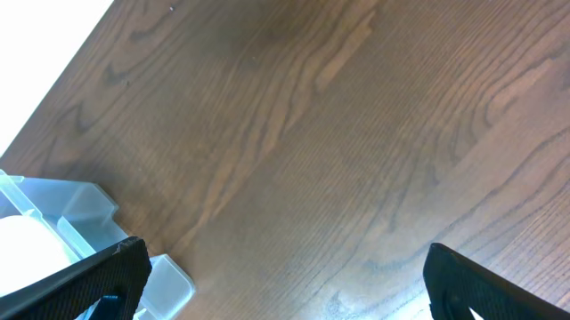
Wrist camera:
### What is the depth value of the spot at pixel x=128, y=233?
1: 0.426 m
2: 0.832 m
1

### What's the as-the-crow-flies distance from the spot at pixel x=128, y=233 to the spot at pixel x=198, y=212?
1: 0.072 m
2: 0.119 m
2

### Say the depth of the spot at pixel x=392, y=274.
1: 0.342 m
2: 0.106 m
3: 0.190 m
4: 0.059 m
1

### I need to know which is nearer the camera, the spot at pixel x=148, y=137 or the spot at pixel x=374, y=37.
1: the spot at pixel x=374, y=37
2: the spot at pixel x=148, y=137
1

### Tell me how far into the scene the spot at pixel x=280, y=182 sits, measured from the camera.
1: 0.227 m
2: 0.377 m
2

